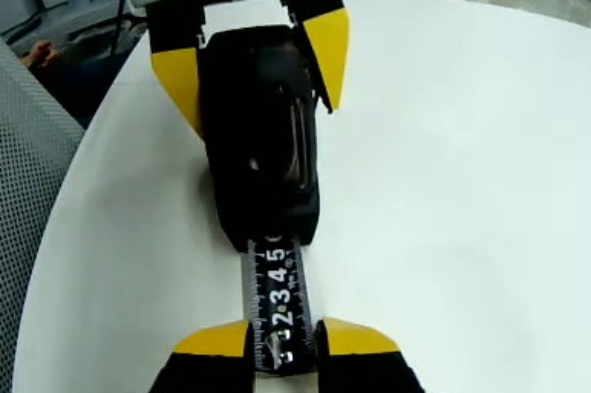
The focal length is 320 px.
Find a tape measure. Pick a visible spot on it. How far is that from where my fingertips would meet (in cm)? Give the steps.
Where the fingertips would meet: pixel (299, 317), depth ≈ 12.5 cm
Tape measure: pixel (280, 323), depth ≈ 11.7 cm
Ahead = object depth - fingertip depth = 11.7 - 12.5 = -0.8 cm
Right of the fingertips ≈ -0.8 cm
Down from the fingertips ≈ -0.2 cm
Total distance = sqrt(ahead^2 + right^2 + down^2) = sqrt((-0.8)^2 + (-0.8)^2 + (-0.2)^2) = 1.1 cm
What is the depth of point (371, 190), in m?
0.175
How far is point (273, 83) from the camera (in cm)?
11.4
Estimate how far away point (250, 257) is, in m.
0.138
